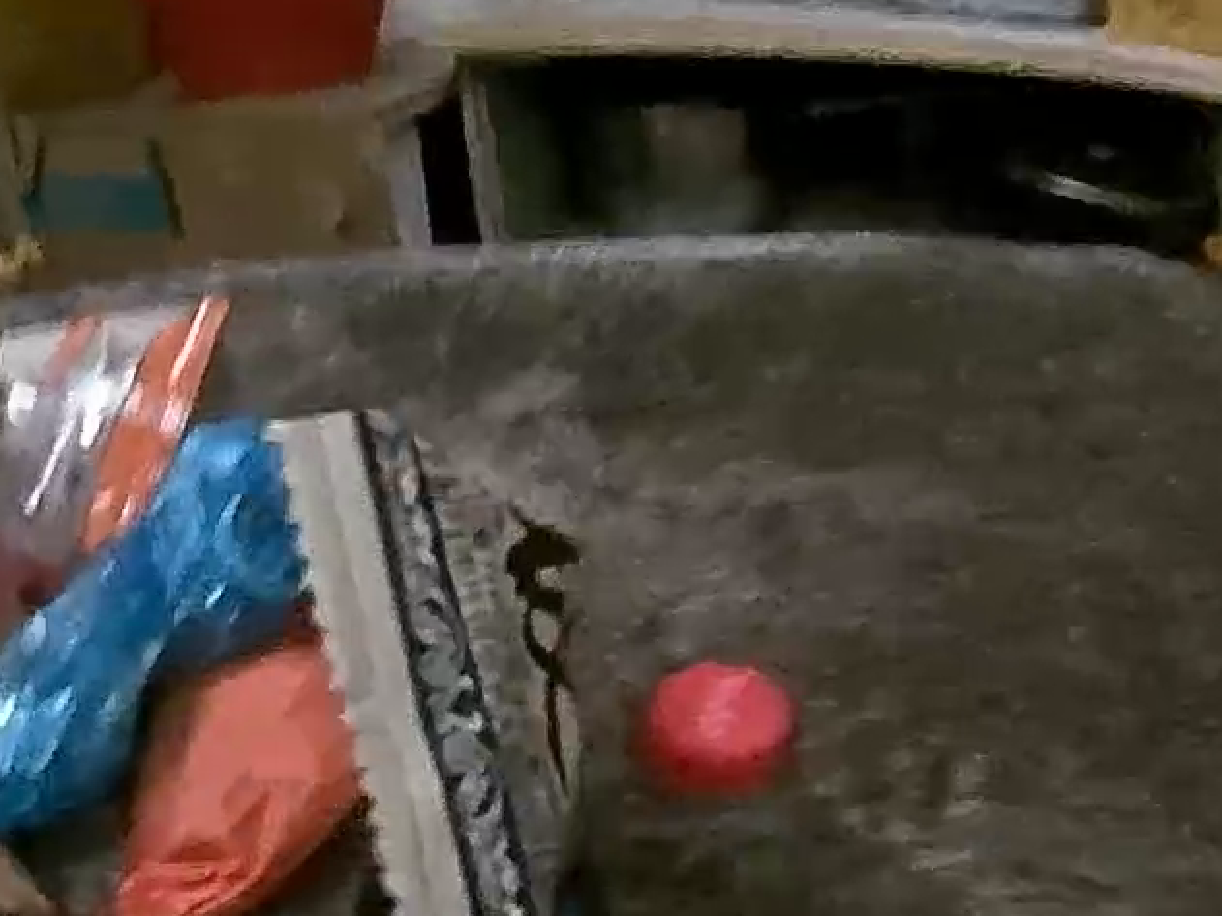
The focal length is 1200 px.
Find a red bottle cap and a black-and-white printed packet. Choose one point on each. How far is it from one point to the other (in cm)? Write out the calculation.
Red bottle cap: at (719, 725), depth ≈ 24.0 cm
Black-and-white printed packet: at (448, 713), depth ≈ 11.4 cm
Difference across the image ≈ 5.5 cm
Depth difference = 24.0 - 11.4 = 12.6 cm
Total distance = √(difference across the image² + depth difference²) = √(5.5² + 12.6²) = 13.7 cm
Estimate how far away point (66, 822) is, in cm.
25.5
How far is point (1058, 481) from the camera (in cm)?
31.5
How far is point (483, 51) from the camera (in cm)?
80.0
